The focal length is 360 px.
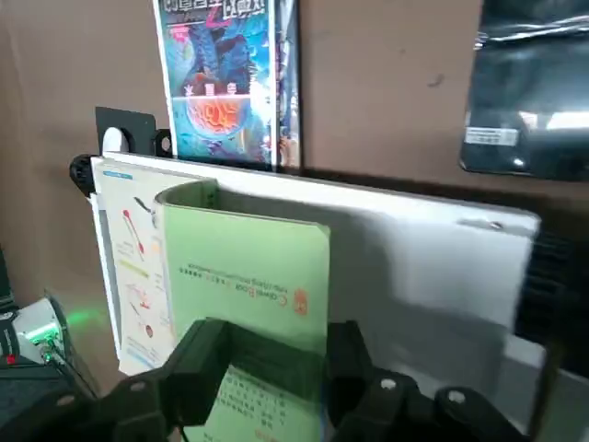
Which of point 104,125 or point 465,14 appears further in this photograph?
point 104,125

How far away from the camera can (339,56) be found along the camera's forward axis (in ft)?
0.989

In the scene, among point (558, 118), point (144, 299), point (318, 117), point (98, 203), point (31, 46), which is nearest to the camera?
point (558, 118)

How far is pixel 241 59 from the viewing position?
352 mm

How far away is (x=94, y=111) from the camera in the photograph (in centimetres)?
64.3

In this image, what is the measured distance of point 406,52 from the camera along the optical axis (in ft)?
0.868

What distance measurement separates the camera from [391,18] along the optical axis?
0.267m

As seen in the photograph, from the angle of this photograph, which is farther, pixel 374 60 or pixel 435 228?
pixel 374 60

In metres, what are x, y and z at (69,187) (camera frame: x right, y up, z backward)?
(-0.519, 0.085, -0.805)

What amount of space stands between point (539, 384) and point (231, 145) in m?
0.332

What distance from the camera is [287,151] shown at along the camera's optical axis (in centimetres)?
35.1

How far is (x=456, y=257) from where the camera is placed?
14.7 cm

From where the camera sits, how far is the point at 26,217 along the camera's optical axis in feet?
3.705

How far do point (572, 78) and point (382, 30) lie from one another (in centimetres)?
13.4

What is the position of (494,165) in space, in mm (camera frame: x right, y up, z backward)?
(130, 39, -234)

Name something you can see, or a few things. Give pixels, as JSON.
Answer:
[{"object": "green cover", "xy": [268, 267]}]

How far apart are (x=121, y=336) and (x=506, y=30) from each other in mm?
473

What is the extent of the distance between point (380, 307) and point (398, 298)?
0.53 inches
